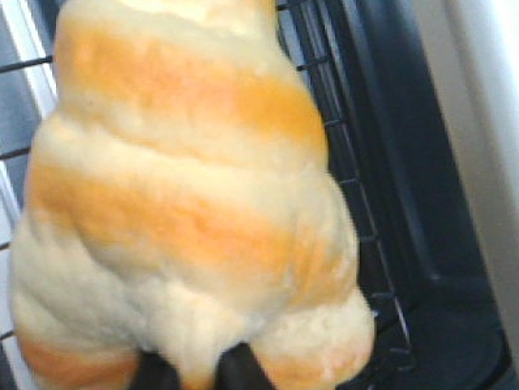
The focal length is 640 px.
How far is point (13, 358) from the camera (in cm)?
24.0
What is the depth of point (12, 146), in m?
0.231
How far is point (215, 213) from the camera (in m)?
0.104
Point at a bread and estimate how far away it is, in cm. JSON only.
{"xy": [184, 232], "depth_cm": 10.3}
